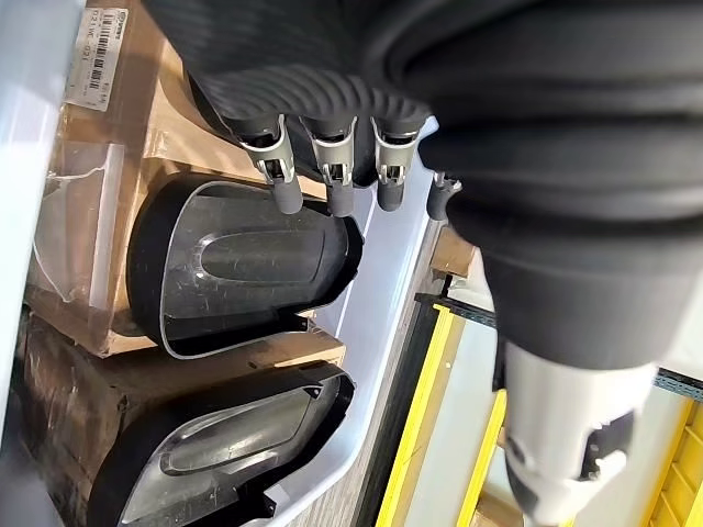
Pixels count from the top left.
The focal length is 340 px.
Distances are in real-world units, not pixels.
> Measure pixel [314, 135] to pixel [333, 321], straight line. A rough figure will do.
0.40 m
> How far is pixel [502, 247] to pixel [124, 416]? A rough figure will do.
0.30 m
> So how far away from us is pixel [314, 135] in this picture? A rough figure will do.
0.13 m
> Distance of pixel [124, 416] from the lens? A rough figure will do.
0.26 m
